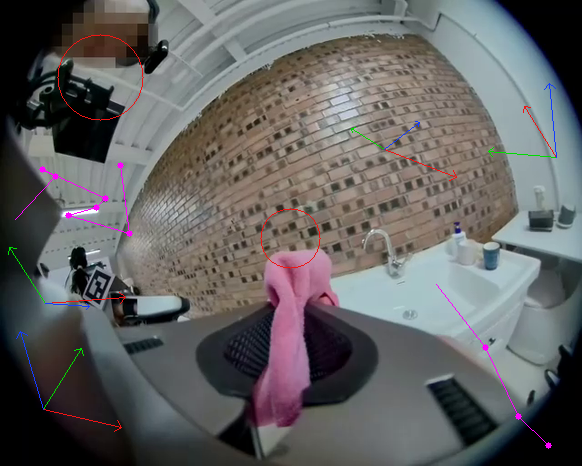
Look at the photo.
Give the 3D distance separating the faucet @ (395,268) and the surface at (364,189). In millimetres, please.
407
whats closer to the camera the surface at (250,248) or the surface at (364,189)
surface at (364,189)
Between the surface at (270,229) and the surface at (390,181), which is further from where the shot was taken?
surface at (270,229)
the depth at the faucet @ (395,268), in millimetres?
535
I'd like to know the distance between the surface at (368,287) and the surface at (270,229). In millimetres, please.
613
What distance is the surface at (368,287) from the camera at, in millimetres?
594
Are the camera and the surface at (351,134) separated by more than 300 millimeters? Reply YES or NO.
YES.
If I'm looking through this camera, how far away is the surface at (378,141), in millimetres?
572
